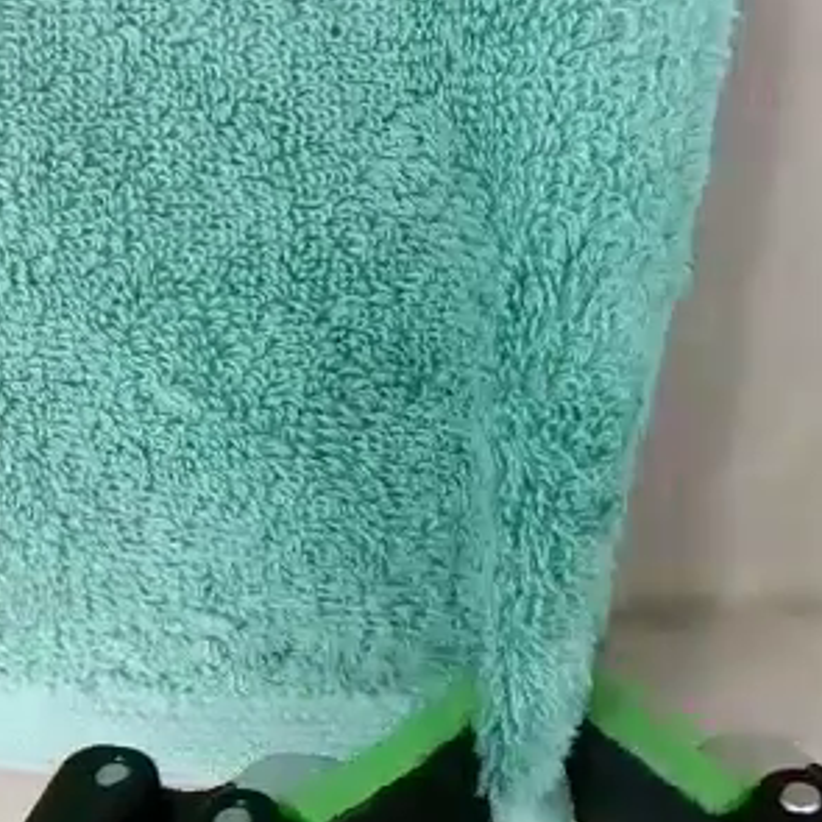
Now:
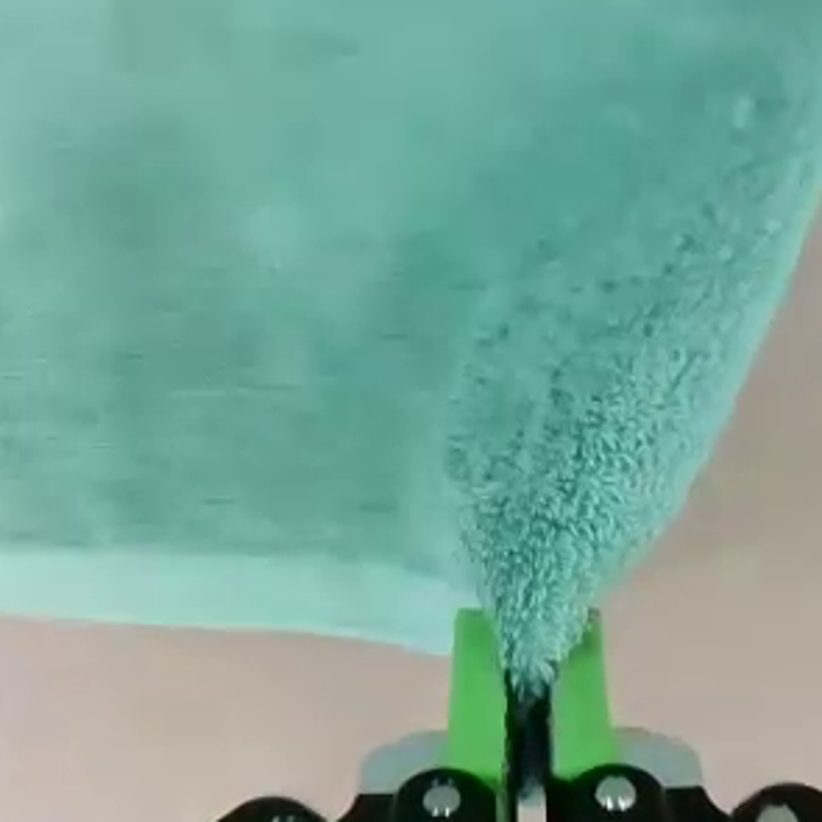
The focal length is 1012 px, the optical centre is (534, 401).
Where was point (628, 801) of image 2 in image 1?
on the gripper
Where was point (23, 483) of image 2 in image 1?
out of view
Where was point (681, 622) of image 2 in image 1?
hidden
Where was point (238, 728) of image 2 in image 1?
out of view
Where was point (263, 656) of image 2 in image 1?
out of view
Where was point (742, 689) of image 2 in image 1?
out of view
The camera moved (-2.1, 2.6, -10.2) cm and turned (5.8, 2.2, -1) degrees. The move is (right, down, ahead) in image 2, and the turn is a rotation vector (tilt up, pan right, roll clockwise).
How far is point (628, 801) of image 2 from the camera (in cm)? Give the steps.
In image 1: it moves with the camera, so can't triangulate
Depth by eye ≈ 10.1 cm
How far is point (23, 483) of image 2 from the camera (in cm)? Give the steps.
In image 1: out of view, so can't triangulate
Depth by eye ≈ 23.1 cm
